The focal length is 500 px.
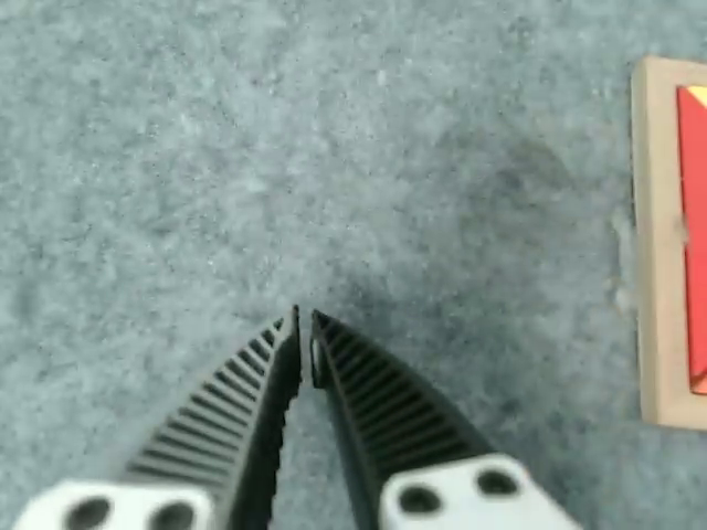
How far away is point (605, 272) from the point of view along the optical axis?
0.15 m

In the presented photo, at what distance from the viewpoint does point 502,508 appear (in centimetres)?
7.0

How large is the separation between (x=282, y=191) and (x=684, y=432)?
0.445ft

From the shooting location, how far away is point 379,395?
9.8 centimetres

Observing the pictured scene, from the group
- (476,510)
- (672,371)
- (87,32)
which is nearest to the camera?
(476,510)

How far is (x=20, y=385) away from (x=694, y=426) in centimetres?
18.6

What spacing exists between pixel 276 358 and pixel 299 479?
0.05 m

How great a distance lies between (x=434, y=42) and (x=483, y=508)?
5.55 inches

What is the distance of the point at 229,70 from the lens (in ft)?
0.53

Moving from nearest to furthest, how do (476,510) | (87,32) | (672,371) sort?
(476,510), (672,371), (87,32)

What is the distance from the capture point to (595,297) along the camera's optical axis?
150 millimetres

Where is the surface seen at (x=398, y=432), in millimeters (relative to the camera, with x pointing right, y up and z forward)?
(10, -30, 88)

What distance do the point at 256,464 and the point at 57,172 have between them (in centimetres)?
11.5

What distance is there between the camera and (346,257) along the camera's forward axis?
0.15 meters

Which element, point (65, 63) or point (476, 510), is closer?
point (476, 510)

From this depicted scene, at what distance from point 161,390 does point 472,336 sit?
0.292 ft

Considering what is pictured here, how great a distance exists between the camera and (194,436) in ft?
0.28

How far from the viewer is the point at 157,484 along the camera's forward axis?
76 mm

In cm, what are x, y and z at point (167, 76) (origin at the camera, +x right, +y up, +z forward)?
(-5.5, 5.8, 15.9)

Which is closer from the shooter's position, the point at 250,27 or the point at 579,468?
the point at 579,468

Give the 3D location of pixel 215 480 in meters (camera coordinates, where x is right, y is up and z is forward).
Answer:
(-0.019, -0.033, 0.076)

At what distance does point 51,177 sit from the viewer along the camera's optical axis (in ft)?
0.50

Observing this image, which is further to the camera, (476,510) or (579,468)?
(579,468)
